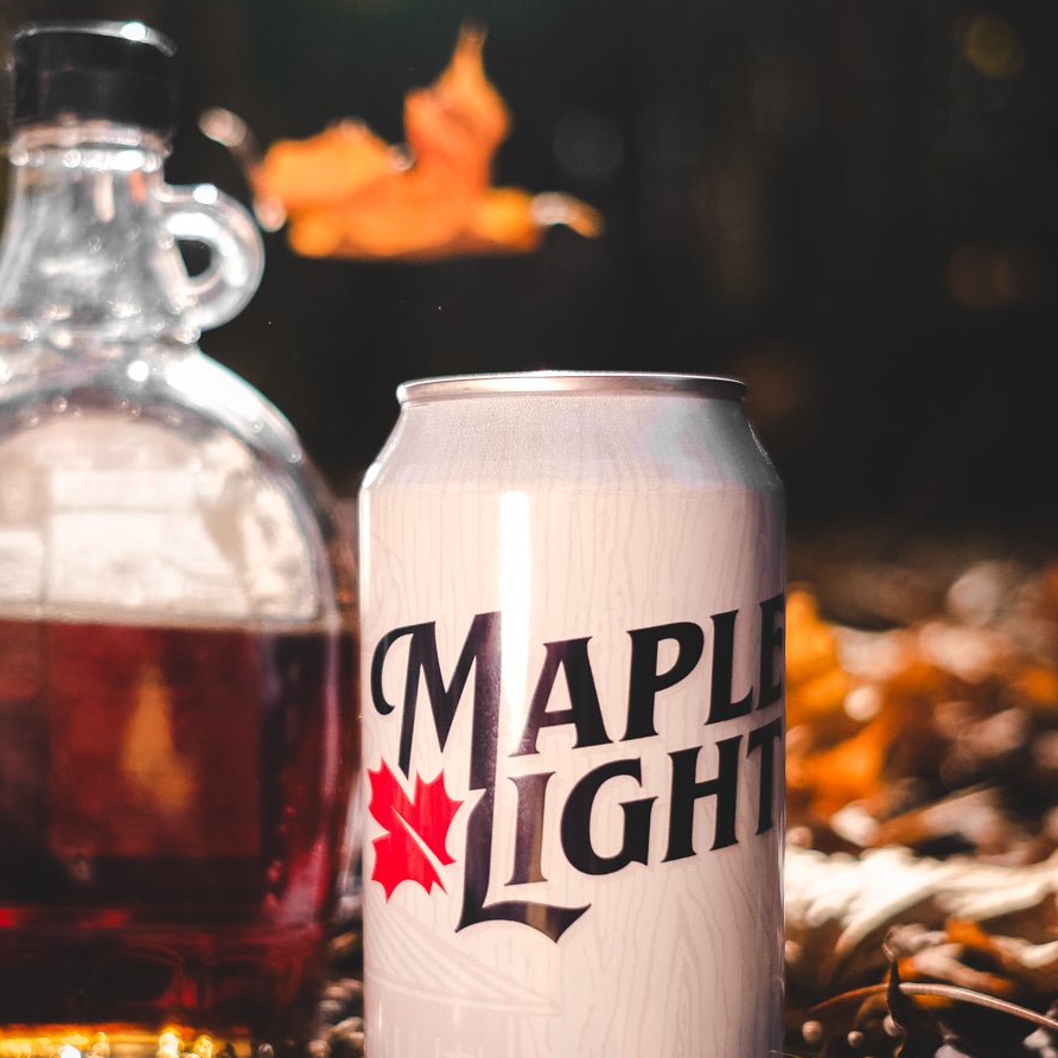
How far do you reckon the amber syrup liquid at (85, 832) is from the black bottle cap at (95, 74)? Reply in plain English.
Roughly 139 mm.
Tell me which of the maple syrup bottle at (88, 636) and the can lid at (571, 386) sits nearer to the lens. Reply in plain English.
The can lid is nearer.
larger object among the can lid at (571, 386) and the black bottle cap at (95, 74)? Reply in plain English.
The can lid is larger.
